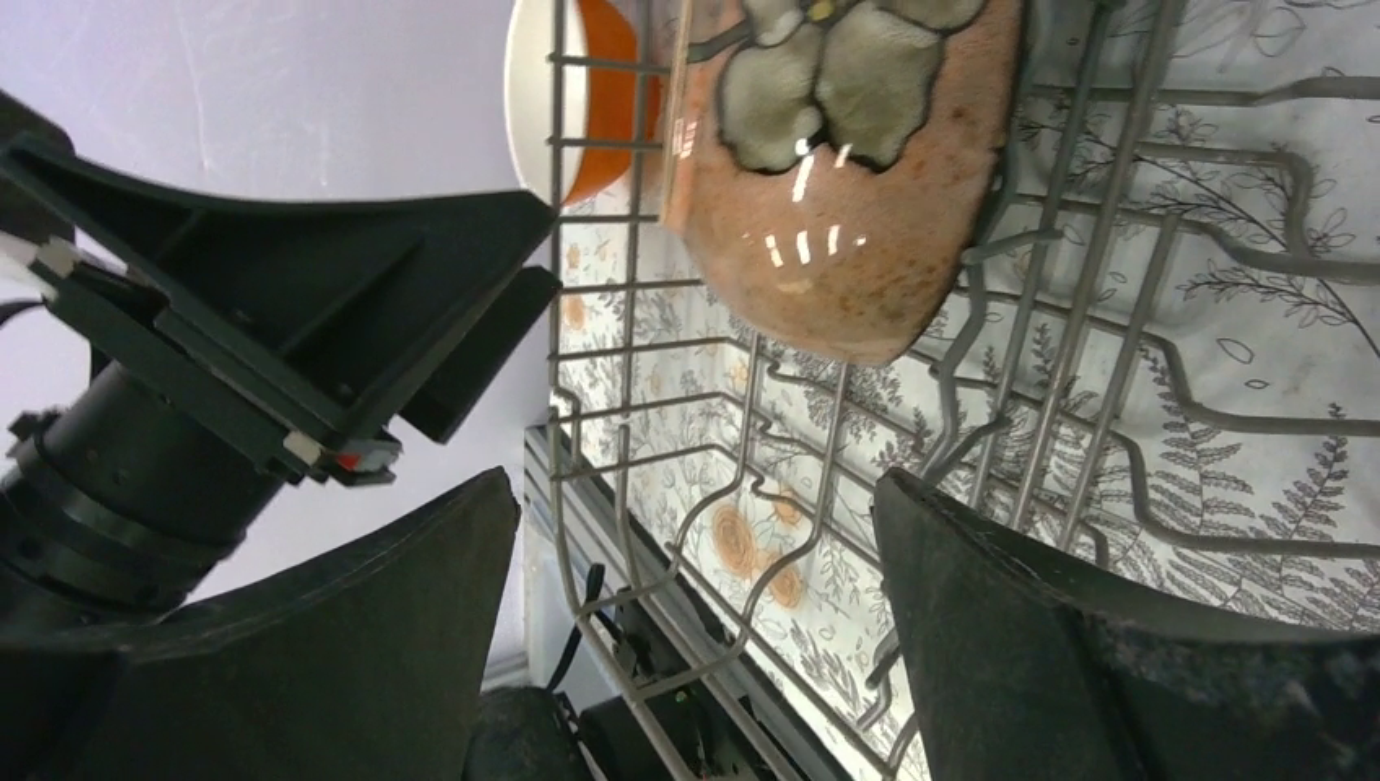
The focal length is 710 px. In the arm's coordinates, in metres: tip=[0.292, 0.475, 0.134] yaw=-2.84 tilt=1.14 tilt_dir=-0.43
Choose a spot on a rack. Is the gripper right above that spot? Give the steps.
Rack: pixel (985, 451)
Spot straight below the gripper: (1040, 409)
Offset right in the image: about -0.017 m
Offset up in the image: about -0.017 m
Image right, in the arm's axes = (cos(yaw), sin(yaw)) = (cos(-2.84), sin(-2.84)) = (-0.955, -0.297)
Image up, in the arm's axes = (-sin(yaw), cos(yaw)) = (0.297, -0.955)
Move = offset right * image right + offset up * image up = -0.017 * (-0.955, -0.297) + (-0.017) * (0.297, -0.955) = (0.011, 0.021) m
New position = tip + move = (0.292, 0.475) + (0.011, 0.021) = (0.303, 0.496) m
Distance to move = sqrt(0.011^2 + 0.021^2) = 0.024 m
Lined up (within 0.02 m)? 0.024 >= 0.02, so no
